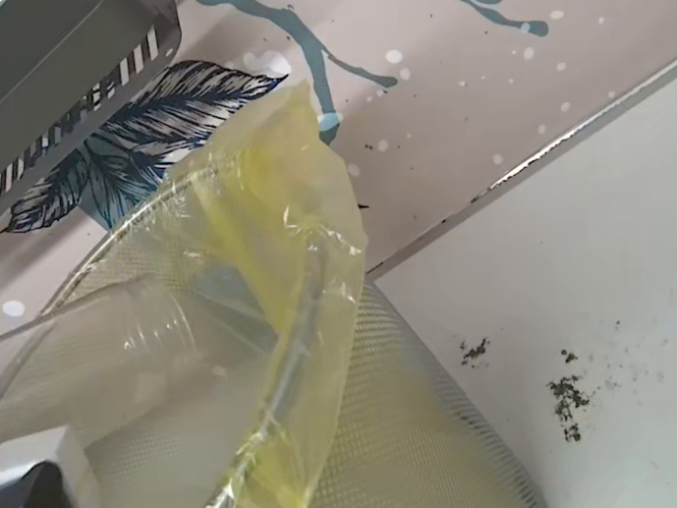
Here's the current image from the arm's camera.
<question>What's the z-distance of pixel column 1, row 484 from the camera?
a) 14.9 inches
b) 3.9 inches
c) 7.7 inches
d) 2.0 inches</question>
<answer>c) 7.7 inches</answer>
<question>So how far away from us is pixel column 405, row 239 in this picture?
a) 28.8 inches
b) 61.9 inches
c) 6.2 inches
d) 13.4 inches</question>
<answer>a) 28.8 inches</answer>
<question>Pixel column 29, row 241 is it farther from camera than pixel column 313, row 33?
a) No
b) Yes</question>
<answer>b) Yes</answer>
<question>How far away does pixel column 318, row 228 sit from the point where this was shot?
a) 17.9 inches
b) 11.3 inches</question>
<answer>b) 11.3 inches</answer>
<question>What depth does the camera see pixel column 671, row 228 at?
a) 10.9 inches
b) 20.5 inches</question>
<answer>b) 20.5 inches</answer>
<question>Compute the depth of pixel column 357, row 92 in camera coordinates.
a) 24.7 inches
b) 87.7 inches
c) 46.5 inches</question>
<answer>a) 24.7 inches</answer>
